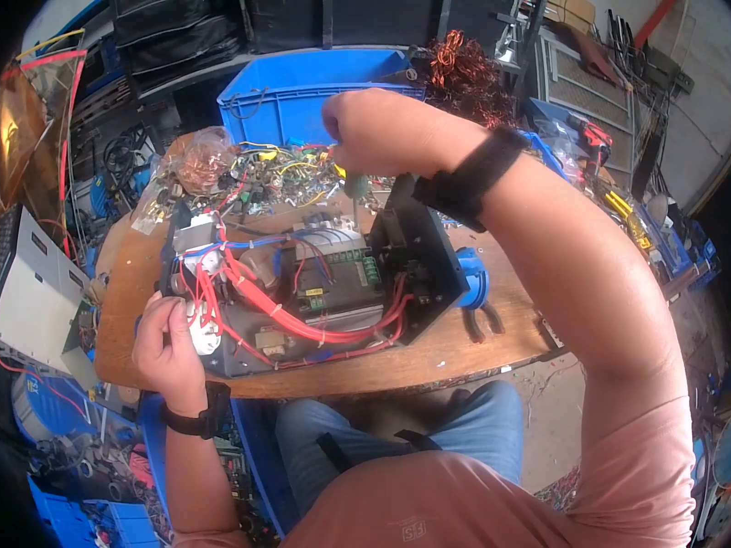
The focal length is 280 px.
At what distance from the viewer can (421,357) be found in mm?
426

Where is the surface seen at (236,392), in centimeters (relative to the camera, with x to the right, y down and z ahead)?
(-20.3, 18.3, 37.8)

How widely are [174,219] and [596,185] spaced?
3.455ft

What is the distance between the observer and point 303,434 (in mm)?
507

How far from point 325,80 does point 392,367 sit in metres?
0.79

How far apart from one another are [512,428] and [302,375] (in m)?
0.47

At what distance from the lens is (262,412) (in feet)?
2.77

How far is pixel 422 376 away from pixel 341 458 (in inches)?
9.54

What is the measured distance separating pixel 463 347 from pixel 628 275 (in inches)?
13.78

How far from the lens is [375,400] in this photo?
1.06 meters

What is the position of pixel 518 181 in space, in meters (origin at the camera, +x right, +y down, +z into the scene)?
(0.084, -0.051, 0.133)

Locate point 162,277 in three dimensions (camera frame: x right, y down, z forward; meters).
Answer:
(-0.237, 0.006, 0.266)

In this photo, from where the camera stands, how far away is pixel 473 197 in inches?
5.97

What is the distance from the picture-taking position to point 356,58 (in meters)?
0.70

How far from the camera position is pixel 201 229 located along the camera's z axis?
320 mm

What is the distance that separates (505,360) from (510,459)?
9.83 inches

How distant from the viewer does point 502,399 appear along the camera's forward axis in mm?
560

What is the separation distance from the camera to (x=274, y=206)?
56.7 cm
